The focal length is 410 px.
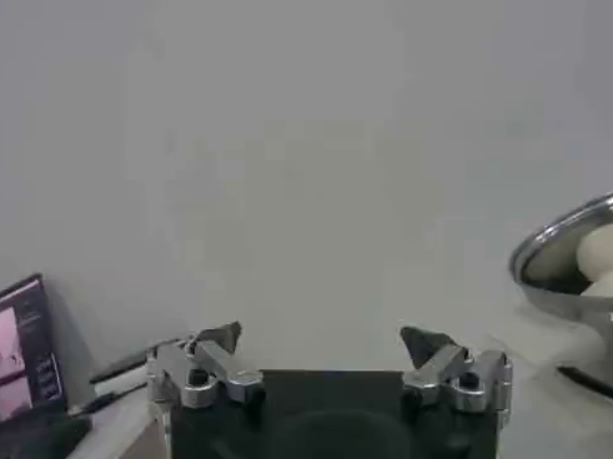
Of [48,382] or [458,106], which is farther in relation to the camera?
[48,382]

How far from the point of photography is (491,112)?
597mm

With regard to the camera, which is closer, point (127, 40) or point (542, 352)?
point (542, 352)

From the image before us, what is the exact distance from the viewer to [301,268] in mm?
689

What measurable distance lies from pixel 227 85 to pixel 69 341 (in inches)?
22.18

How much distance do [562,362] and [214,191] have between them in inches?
22.15

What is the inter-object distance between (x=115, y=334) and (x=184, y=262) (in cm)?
20.1

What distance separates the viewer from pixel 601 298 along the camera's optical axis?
9.79 inches

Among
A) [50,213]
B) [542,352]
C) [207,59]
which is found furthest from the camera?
[50,213]

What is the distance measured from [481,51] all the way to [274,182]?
0.36 meters

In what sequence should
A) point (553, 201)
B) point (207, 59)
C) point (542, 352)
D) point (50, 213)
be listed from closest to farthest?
point (542, 352), point (553, 201), point (207, 59), point (50, 213)

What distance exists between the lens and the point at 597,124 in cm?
56.8

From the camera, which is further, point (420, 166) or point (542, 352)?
point (420, 166)

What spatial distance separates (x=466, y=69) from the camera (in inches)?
23.50

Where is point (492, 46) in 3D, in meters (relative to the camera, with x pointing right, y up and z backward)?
(0.264, 0.259, -0.584)

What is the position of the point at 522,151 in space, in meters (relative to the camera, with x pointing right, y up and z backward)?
(0.312, 0.113, -0.595)

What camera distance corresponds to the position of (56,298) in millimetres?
772

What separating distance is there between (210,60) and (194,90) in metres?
0.06

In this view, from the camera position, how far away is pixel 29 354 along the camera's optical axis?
73.9cm

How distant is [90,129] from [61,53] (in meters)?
0.14

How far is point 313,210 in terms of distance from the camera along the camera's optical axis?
0.67m

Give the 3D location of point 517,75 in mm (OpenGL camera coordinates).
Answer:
(297, 217, -581)

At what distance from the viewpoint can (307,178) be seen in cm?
66.7
